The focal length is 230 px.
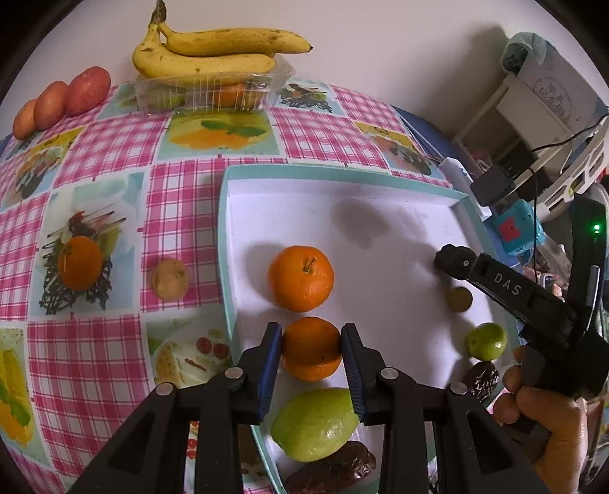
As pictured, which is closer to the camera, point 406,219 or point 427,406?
point 427,406

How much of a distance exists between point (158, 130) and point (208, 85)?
70mm

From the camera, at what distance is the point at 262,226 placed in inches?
6.50

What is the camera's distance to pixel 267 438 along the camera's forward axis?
0.363 feet

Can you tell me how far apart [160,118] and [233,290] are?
0.729 feet

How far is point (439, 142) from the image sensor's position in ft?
1.31

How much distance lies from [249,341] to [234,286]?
0.04 m

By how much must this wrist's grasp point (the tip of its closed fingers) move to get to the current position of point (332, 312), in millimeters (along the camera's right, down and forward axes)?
(17, -4, 27)

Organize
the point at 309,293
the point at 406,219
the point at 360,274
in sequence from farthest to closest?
the point at 406,219, the point at 360,274, the point at 309,293

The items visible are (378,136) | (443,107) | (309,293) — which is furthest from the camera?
(443,107)

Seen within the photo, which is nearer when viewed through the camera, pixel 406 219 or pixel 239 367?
pixel 239 367

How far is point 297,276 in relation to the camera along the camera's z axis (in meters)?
0.13

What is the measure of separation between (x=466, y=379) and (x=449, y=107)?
1.942 ft

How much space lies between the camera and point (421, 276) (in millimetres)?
199

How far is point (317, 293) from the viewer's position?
130mm

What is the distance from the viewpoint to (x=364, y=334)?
158mm

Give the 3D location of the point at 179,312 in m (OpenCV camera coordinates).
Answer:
(-0.081, 0.029, 0.129)

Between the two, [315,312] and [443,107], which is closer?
[315,312]

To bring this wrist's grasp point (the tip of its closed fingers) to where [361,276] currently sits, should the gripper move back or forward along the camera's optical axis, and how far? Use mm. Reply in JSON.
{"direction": "forward", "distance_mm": 46}

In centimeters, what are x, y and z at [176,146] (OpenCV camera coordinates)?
(-12.2, -11.1, 17.0)

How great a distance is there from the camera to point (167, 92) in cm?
16.2

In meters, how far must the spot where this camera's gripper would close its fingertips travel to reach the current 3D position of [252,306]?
0.04

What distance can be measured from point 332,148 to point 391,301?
169mm

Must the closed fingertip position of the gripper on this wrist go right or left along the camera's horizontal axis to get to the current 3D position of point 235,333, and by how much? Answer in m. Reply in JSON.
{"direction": "left", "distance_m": 0.037}

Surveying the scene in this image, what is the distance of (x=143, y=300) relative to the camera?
0.12 m

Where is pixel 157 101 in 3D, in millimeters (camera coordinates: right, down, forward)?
(-168, -185, 171)

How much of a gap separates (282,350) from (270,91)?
26.1cm
